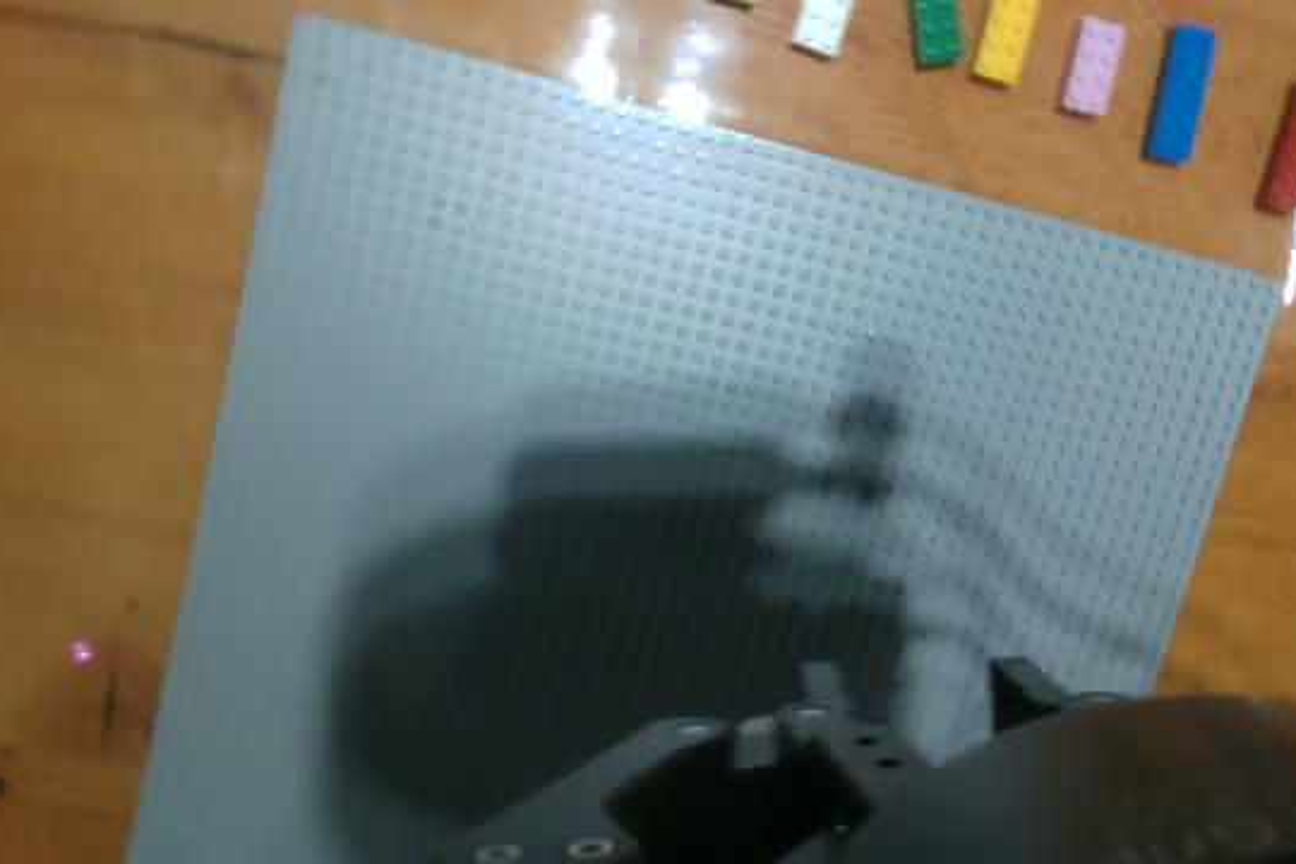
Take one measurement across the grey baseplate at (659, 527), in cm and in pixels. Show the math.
Real size: about 38.0 cm
Edges: (217, 439), (1170, 629)
Size in pixels = sqrt((1170 - 217)^2 + (629 - 439)^2) = 972 px
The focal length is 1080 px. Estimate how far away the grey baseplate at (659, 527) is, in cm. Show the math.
Depth = focal length * real size / size in pixels = 1080 * 38.0 / 972 = 42.2 cm
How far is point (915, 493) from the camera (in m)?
0.43
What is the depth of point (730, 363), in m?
0.41
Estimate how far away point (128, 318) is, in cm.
38.7
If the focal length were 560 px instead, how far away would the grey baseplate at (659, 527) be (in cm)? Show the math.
Depth = focal length * real size / size in pixels = 560 * 38.0 / 972 = 21.9 cm
